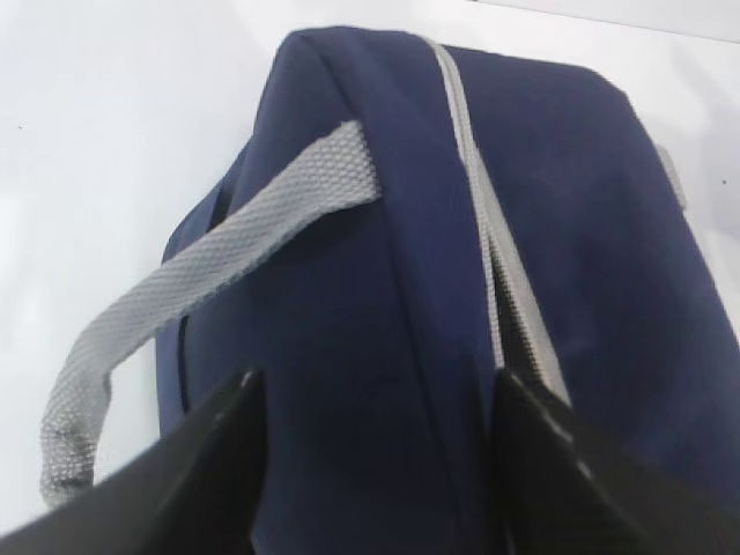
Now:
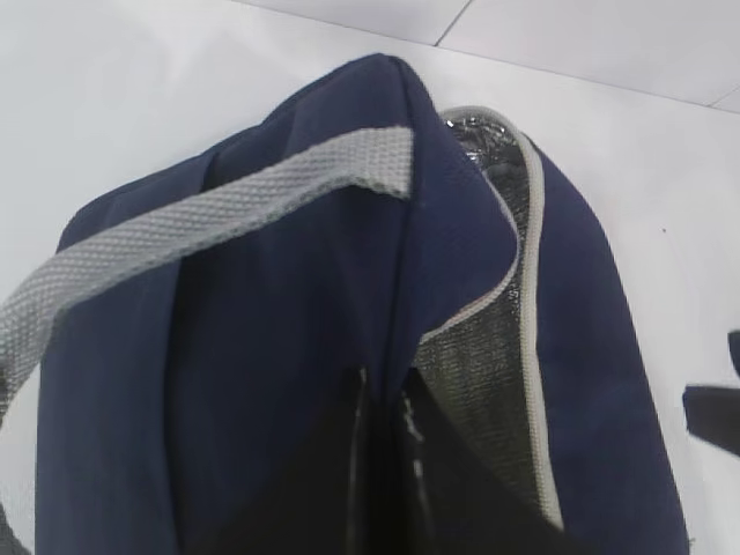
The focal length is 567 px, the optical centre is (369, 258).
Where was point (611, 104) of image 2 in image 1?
[661, 56]
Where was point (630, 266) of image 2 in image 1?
[696, 228]
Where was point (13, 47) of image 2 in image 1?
[50, 42]
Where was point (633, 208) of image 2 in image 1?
[693, 166]
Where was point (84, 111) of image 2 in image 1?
[132, 107]
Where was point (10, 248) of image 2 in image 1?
[76, 260]
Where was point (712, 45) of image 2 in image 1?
out of view
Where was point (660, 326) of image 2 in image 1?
[731, 289]
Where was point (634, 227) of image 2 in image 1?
[696, 186]
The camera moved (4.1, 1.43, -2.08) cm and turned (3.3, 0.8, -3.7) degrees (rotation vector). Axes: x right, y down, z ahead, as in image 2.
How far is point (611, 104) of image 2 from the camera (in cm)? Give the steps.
In image 1: (661, 56)
Lens distortion: small
Without the rotation = (661, 56) rotated by (-3.3, -0.8, 3.7) degrees = (657, 112)
Shift in x = 657 - 611 = 46 px
Pixels from centre = 657 - 369 = 288 px
Depth = (focal length × move right - pixels from centre × move ahead) / shift = (567 × 4.1 - 288 × (-2.08)) / 46 = (2324.7 - (-599.04)) / 46 = 2923.74 / 46 = 63.6 cm
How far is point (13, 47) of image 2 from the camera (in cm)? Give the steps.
In image 1: (50, 42)
Lens distortion: small
Without the rotation = (50, 42) rotated by (-3.3, -0.8, 3.7) degrees = (60, 57)
Shift in x = 60 - 13 = 47 px
Pixels from centre = 60 - 369 = -309 px
Depth = (focal length × move right - pixels from centre × move ahead) / shift = (567 × 4.1 - (-309) × (-2.08)) / 47 = (2324.7 - 642.72) / 47 = 1681.98 / 47 = 35.8 cm
